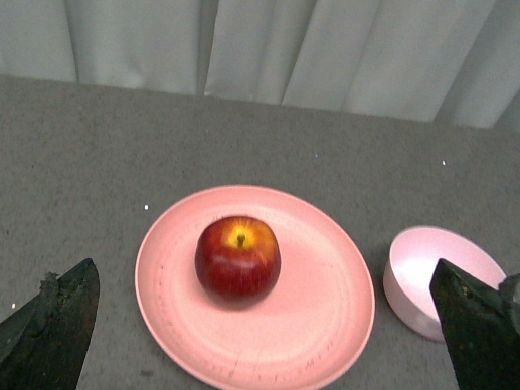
Query: In the sentence 'the apple is ___ than the plate located at (305,324)', which word makes the sentence false, bigger or smaller?
Result: Bigger
Query: If someone subtracted the length of the apple from the length of the plate located at (305,324) and got a negative number, did they make an error?
Result: Yes
